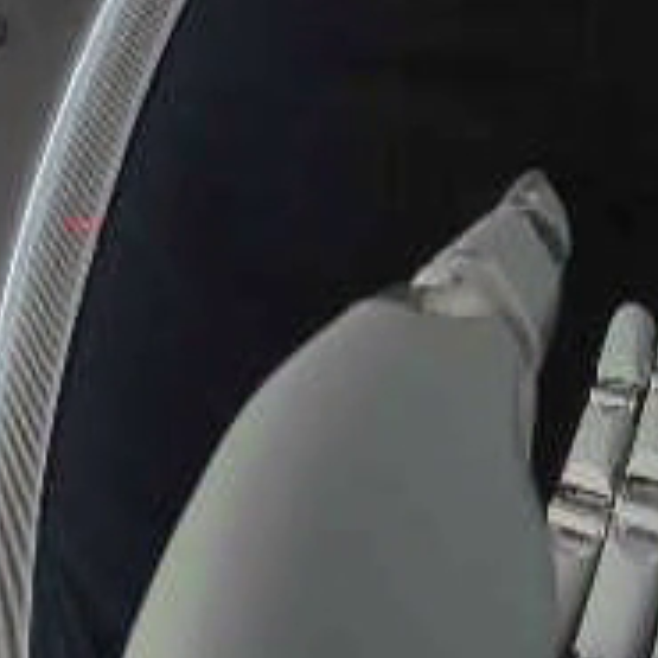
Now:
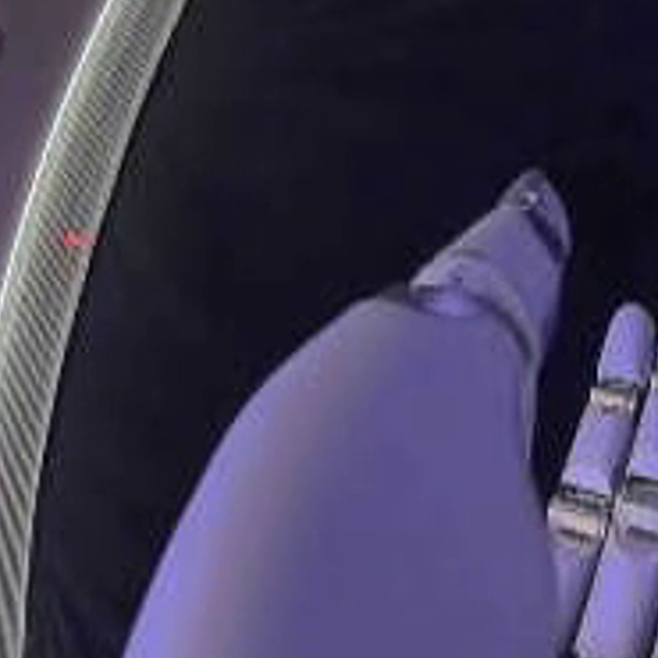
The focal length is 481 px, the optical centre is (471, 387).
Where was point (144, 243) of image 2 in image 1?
[148, 231]
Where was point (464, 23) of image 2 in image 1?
[468, 12]
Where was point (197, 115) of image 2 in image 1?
[201, 103]
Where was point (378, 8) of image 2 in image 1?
out of view
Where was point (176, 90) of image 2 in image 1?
[180, 78]
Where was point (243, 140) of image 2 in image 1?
[248, 128]
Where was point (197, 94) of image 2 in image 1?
[201, 82]
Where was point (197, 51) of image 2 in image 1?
[201, 39]
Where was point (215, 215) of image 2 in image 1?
[220, 203]
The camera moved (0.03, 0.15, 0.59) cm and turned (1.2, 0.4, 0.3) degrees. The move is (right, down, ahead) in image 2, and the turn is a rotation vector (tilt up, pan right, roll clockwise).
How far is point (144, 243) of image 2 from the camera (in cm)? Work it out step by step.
Same point in image 1: (148, 231)
Lens distortion: too large to triangulate
Depth by eye ≈ 92.6 cm
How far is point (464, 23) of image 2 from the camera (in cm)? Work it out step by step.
Same point in image 1: (468, 12)
Lens distortion: too large to triangulate
Depth by eye ≈ 74.3 cm
